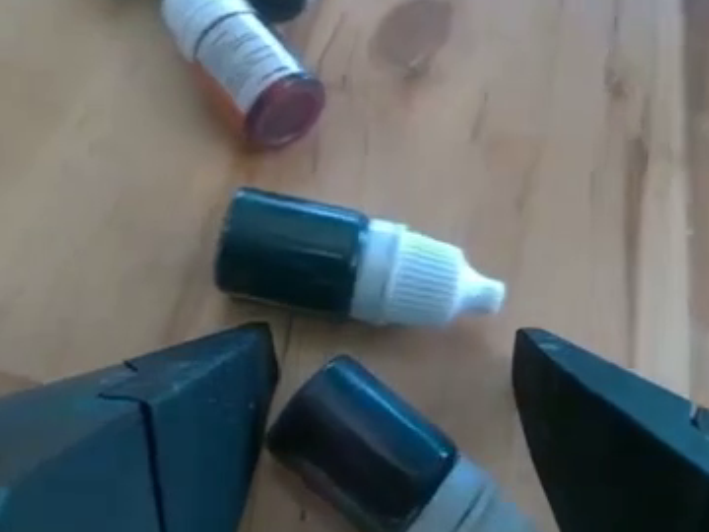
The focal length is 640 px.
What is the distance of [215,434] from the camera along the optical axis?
7.7 cm

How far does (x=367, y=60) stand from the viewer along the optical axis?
0.14 m

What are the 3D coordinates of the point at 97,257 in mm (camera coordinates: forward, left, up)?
(117, 48, 2)

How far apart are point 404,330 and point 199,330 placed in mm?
37

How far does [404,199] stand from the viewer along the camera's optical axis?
0.13 m

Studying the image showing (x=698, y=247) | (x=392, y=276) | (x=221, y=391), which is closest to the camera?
(x=221, y=391)

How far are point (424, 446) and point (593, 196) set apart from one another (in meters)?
0.07

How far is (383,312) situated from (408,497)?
30mm

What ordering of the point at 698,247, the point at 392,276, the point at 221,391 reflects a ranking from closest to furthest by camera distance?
the point at 221,391, the point at 392,276, the point at 698,247

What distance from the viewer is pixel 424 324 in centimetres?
11.2

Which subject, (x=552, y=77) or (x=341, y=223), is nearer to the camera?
(x=341, y=223)

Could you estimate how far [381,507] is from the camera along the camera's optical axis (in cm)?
9.4

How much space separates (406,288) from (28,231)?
0.07m

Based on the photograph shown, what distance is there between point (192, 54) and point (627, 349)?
10.1 centimetres

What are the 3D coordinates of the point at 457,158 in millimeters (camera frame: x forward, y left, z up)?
(132, -21, 22)

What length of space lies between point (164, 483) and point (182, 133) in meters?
0.09

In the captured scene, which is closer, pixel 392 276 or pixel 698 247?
pixel 392 276

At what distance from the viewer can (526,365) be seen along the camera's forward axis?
10.0 cm

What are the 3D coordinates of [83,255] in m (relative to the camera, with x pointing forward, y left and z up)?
(0.117, 0.050, 0.002)

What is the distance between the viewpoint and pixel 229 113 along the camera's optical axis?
0.12 metres

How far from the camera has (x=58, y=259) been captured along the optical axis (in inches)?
4.59

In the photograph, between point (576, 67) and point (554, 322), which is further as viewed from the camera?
point (576, 67)

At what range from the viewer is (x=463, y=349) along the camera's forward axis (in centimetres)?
11.5
